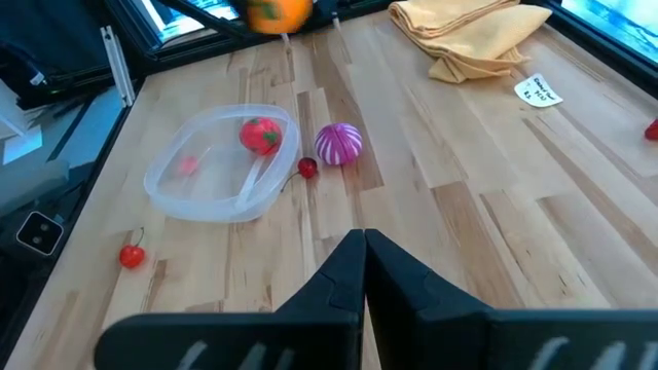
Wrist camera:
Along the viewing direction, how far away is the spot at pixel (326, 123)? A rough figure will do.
0.47 metres

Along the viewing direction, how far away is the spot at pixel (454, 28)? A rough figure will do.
0.56 metres

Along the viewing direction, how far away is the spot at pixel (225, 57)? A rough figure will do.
0.68 metres

